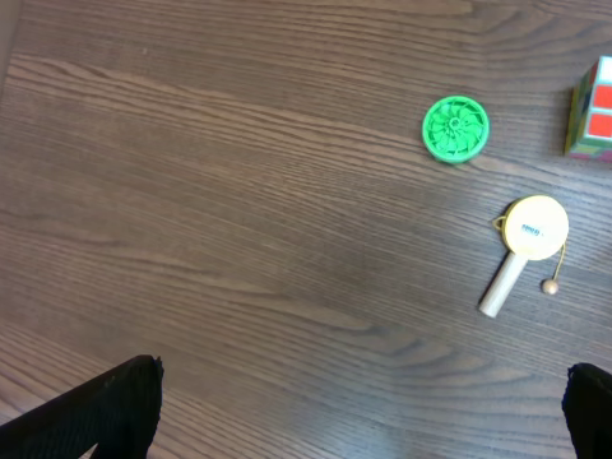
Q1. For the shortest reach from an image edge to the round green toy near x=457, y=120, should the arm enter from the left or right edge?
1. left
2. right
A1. 2

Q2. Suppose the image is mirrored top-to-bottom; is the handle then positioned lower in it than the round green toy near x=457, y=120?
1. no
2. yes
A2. 1

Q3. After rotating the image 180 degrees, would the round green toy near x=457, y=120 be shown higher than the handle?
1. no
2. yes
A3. 1

